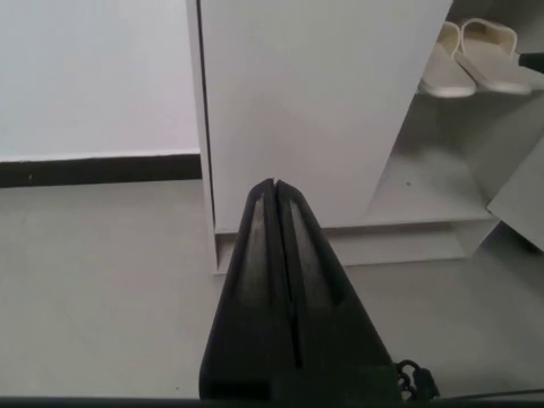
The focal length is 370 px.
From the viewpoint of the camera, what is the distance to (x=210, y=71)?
1.060 feet

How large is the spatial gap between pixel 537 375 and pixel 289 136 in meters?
0.512

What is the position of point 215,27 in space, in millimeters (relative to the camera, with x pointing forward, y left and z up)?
(296, 46, 143)

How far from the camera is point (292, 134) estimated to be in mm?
392

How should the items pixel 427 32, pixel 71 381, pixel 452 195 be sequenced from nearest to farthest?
pixel 427 32, pixel 71 381, pixel 452 195

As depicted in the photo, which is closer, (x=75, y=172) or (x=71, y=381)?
(x=71, y=381)

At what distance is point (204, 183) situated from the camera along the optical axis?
1.388 feet

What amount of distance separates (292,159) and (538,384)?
488mm

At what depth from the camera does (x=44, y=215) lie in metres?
0.630

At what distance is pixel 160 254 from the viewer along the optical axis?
23.87 inches

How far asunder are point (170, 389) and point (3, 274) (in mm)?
336

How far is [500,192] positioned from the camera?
0.543 m

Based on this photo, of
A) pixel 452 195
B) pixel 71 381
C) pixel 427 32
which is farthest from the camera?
pixel 452 195

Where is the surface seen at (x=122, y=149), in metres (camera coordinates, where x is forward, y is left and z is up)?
(0.645, 0.270, 0.100)

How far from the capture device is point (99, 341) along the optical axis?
510mm

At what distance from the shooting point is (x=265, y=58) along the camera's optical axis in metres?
0.324

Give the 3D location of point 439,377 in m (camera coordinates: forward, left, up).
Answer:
(0.536, -0.237, -0.248)

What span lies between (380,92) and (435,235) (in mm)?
389

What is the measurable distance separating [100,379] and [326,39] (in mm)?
500

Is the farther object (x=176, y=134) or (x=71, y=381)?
(x=176, y=134)

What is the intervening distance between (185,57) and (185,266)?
0.329m

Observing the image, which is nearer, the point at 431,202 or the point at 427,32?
the point at 427,32

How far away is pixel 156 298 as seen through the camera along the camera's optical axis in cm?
56.0
